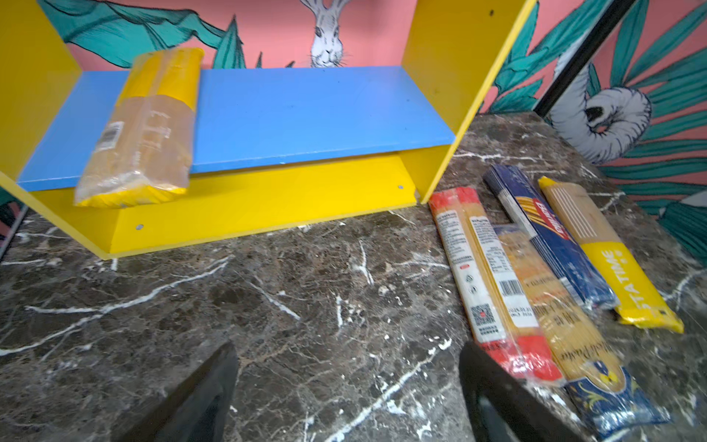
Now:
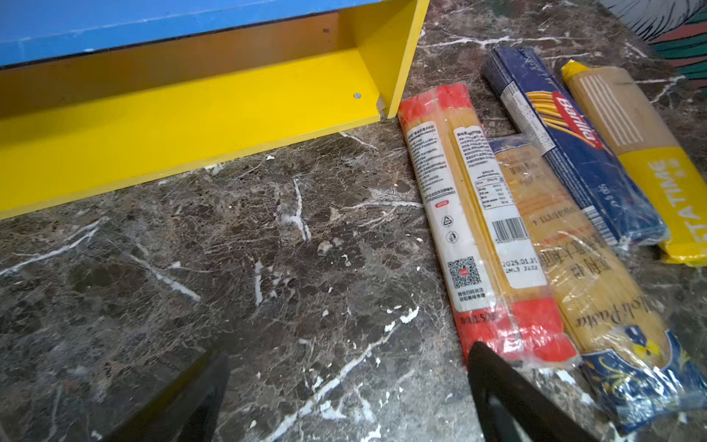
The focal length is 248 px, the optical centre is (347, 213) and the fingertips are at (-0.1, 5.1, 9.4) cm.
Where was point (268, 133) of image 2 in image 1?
[341, 208]
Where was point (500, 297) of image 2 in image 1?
[508, 333]
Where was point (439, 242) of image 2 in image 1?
[463, 293]
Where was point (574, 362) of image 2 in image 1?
[561, 383]
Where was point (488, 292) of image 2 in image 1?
[500, 329]
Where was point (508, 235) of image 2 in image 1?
[511, 291]
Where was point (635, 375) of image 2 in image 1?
[603, 395]
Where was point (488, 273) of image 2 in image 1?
[499, 316]
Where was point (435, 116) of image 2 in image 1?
[456, 207]
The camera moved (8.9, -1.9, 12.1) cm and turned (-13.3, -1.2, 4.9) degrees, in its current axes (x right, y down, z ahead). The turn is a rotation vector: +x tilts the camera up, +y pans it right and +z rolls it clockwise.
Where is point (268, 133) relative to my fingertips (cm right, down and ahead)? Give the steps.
Match in image 1: (341, 208)
Lens distortion: small
Without the rotation = (341, 208) rotated by (13.3, 1.2, -4.9) degrees = (343, 149)
Shift in x = 343 − 268 = 75 px
Pixels from centre = 343 − 347 = -4 px
Depth = (focal length × move right − pixels from centre × move ahead) ÷ shift = (248 × 8.9 − (-4) × 12.1) ÷ 75 = (2207.2 − (-48.4)) ÷ 75 = 2255.6 ÷ 75 = 30.1 cm
Right of the camera ≈ -9.5 cm
Down from the camera ≈ -9.1 cm
From the fingertips = (right, down, depth) − fingertips = (-9.5, -9.1, 30.1) − (-0.1, 5.1, 9.4) = (-9.4, -14.2, 20.7) cm
Would the fingertips close on that exact spot? no
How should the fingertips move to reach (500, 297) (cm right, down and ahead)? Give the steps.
Match in image 1: (508, 333)
Lens distortion: small, but non-square pixels can throw off triangulation
Depth ≈ 20.9 cm
Right of the camera ≈ 12.9 cm
Down from the camera ≈ 6.6 cm
From the fingertips = (right, down, depth) − fingertips = (12.9, 6.6, 20.9) − (-0.1, 5.1, 9.4) = (13.0, 1.5, 11.5) cm
Would the fingertips close on that exact spot? no
